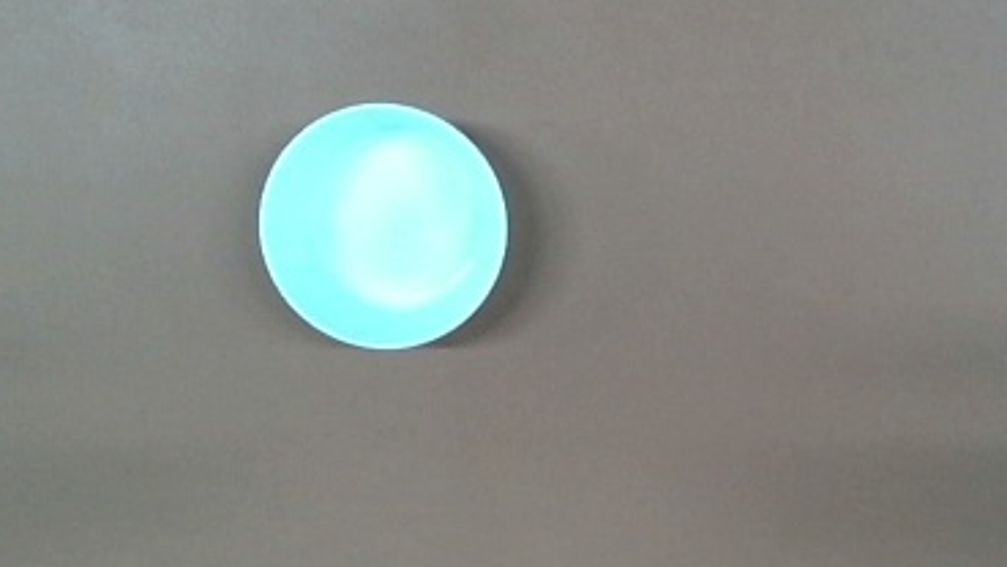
> Width of the light blue bowl please. Use millimetres. Reply in plain English.
The width across the light blue bowl works out to 121 mm.
> Please tell me the depth of the light blue bowl as seen from the camera. Use millimetres. Reply in plain English.
In this image, the depth of the light blue bowl is roughly 544 mm.
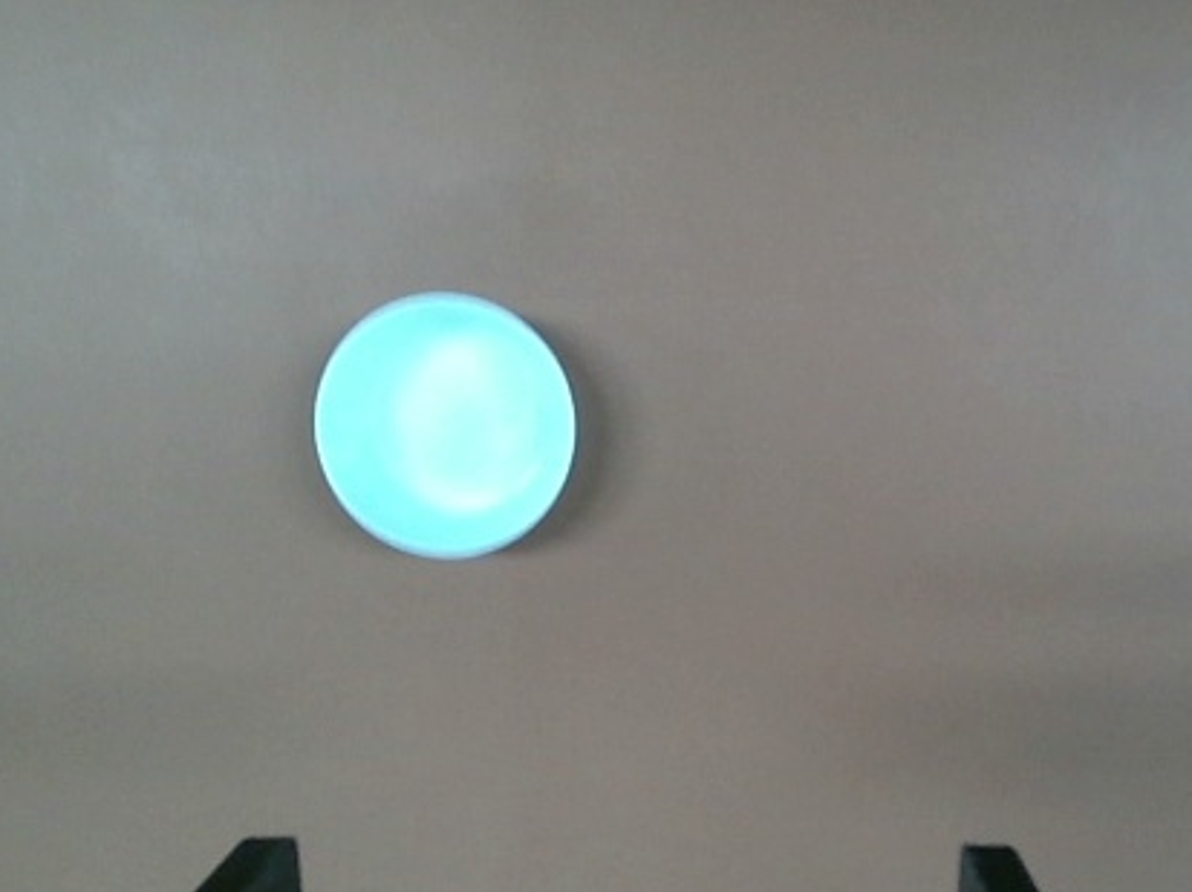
> Please tell me the depth of the light blue bowl as seen from the camera. Use millimetres. Reply in plain English.
In this image, the depth of the light blue bowl is roughly 549 mm.
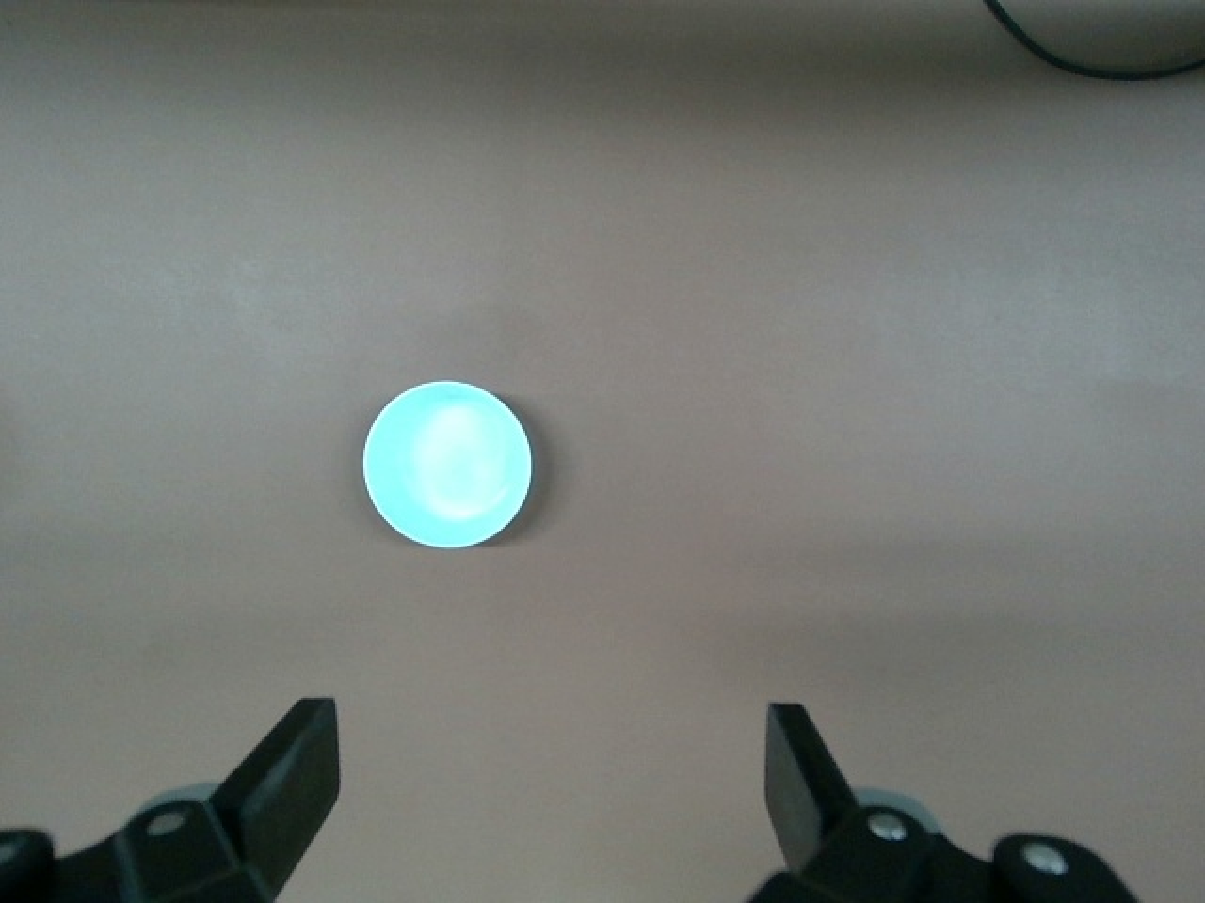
> Please tell me the depth of the light blue bowl as seen from the camera. Use millimetres. Reply in plain English.
In this image, the depth of the light blue bowl is roughly 552 mm.
